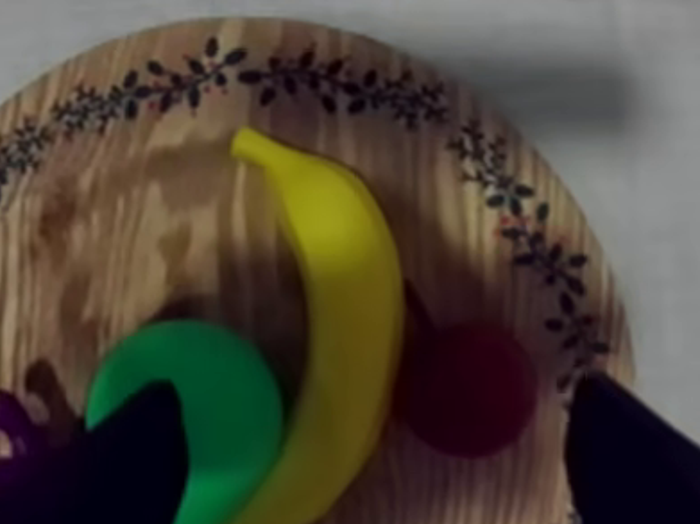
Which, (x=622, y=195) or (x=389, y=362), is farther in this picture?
(x=622, y=195)

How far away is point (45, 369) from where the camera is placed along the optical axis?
9.84 inches

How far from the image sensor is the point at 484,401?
222mm

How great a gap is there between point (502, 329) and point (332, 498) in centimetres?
8.2

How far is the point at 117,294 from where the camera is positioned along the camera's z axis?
0.254 m

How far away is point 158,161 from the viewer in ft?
0.828

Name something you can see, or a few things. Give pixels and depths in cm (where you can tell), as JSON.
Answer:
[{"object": "green toy pear", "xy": [187, 419]}, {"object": "small red fruit", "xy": [464, 388], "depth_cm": 22.4}]

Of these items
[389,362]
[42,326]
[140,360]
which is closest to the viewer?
[140,360]

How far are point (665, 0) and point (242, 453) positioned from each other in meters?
0.250

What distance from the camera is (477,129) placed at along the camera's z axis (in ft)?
0.830

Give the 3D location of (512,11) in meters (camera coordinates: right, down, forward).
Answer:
(0.064, -0.102, 0.263)

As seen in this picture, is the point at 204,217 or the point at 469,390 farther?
the point at 204,217

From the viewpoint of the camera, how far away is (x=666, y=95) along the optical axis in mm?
266

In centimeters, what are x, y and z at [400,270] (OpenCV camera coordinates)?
(1.7, 0.3, 23.6)

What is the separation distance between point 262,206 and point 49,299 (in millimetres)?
91

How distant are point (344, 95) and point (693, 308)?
166 millimetres

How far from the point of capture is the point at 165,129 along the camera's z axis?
0.822 feet

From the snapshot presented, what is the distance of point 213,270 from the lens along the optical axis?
0.255m
